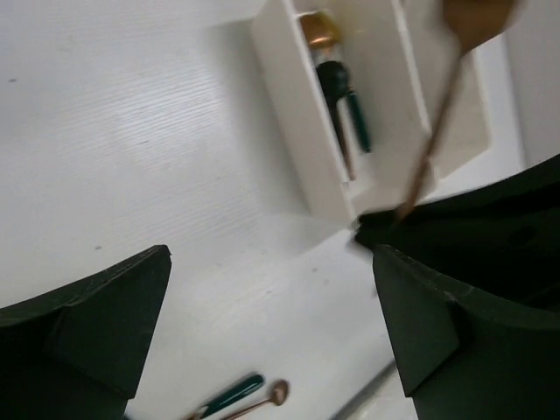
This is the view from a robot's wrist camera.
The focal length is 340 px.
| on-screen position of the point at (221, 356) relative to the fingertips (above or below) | below |
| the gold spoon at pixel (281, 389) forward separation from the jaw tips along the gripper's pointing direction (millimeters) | 16 |
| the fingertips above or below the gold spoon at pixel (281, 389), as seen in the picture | above |
